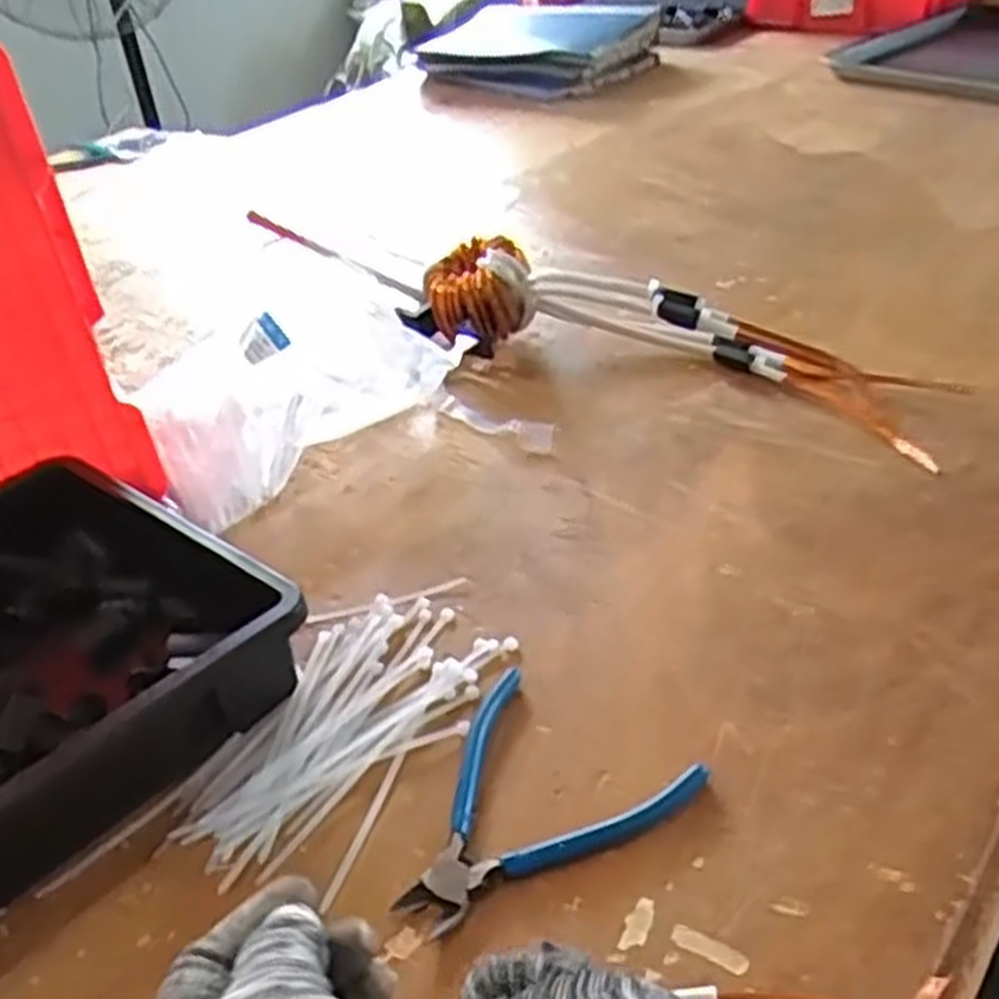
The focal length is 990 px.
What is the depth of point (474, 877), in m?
0.451
